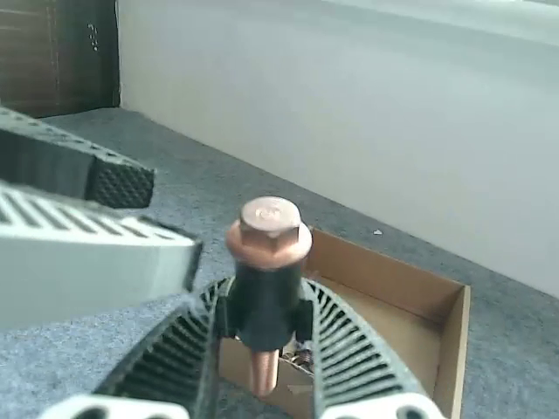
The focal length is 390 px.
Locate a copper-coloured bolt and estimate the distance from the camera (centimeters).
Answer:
(269, 229), 9.3 centimeters

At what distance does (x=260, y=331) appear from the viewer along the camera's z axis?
0.110 meters

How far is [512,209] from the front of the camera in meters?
0.416

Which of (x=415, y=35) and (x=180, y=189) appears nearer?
(x=415, y=35)

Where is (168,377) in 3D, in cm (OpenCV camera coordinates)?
(-2.5, 3.5, 8.2)

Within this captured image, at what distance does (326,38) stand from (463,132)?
193 mm

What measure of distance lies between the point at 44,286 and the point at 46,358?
251 mm

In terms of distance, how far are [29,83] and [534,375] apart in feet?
2.500

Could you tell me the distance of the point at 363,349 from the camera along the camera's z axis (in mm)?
91

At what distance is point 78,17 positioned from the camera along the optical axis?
0.644m

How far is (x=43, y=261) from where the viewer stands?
0.223ft

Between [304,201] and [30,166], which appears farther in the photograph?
[304,201]

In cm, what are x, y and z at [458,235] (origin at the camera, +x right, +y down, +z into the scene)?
(19.5, 3.0, 45.8)

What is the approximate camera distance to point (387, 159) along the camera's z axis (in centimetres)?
47.7

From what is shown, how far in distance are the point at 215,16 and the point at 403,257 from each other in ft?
1.366

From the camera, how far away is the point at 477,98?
0.399 m

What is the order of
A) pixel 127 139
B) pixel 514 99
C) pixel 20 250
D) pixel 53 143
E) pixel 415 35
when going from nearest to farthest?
pixel 20 250 → pixel 53 143 → pixel 514 99 → pixel 415 35 → pixel 127 139

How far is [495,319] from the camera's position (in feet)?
1.233
